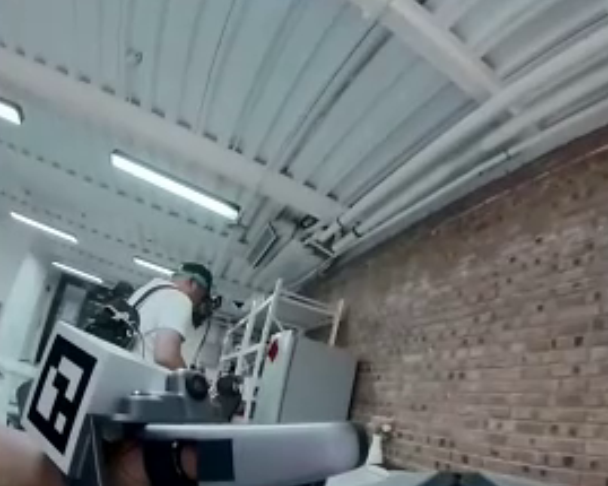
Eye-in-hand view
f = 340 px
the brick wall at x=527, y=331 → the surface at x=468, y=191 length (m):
1.26
